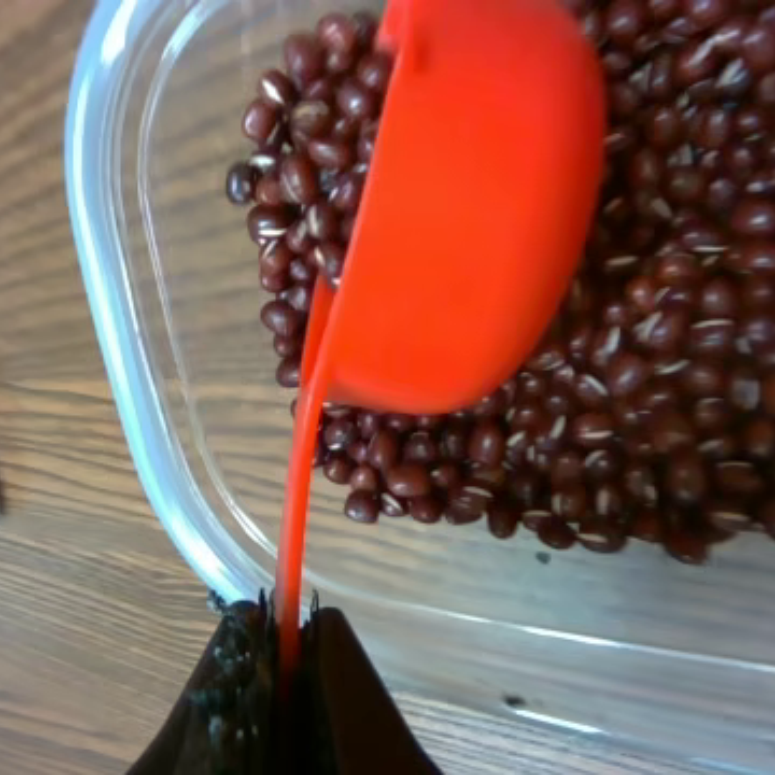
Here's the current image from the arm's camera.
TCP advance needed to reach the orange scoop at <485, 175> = 26 millimeters.
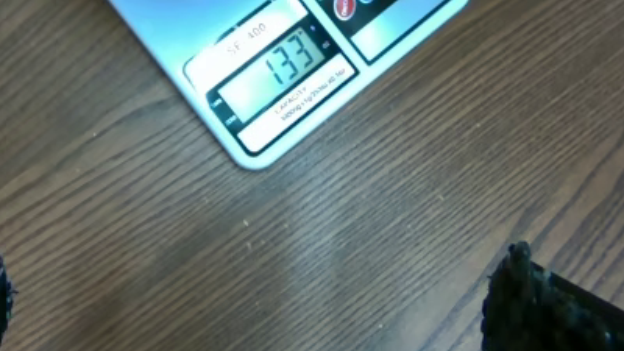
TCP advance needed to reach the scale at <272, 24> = 168 millimeters.
